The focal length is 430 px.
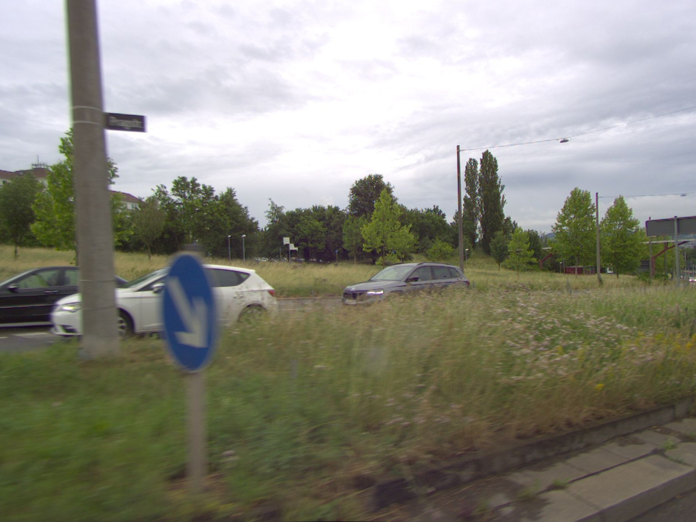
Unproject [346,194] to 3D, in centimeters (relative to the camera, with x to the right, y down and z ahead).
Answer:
(-22, -1059, 7118)

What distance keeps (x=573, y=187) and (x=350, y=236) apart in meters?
30.1

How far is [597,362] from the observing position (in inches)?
177

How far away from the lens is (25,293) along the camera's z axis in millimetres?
9278

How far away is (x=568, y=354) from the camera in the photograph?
4269 millimetres

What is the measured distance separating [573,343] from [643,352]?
75cm

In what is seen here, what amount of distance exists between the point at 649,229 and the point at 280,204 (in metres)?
62.2

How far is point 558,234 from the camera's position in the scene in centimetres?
5721

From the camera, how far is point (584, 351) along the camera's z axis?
4.37 m

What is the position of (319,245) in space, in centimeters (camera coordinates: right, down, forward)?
(-494, -249, 7313)

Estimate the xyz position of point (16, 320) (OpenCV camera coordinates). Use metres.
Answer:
(-7.22, 1.25, 9.15)

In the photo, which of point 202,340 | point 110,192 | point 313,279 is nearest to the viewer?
point 202,340

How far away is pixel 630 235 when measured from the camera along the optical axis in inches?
2719

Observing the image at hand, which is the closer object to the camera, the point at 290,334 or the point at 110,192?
the point at 290,334

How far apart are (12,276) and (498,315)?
980 inches

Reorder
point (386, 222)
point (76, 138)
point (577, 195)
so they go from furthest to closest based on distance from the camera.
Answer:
point (577, 195)
point (386, 222)
point (76, 138)

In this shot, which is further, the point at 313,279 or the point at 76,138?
the point at 313,279

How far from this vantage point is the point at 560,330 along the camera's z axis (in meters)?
5.18

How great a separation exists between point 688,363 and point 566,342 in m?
1.09

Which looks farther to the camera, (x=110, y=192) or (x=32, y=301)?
(x=110, y=192)

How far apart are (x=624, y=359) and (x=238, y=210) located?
65.6 m

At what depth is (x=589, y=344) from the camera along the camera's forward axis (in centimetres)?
460

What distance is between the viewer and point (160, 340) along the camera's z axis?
6.51 metres
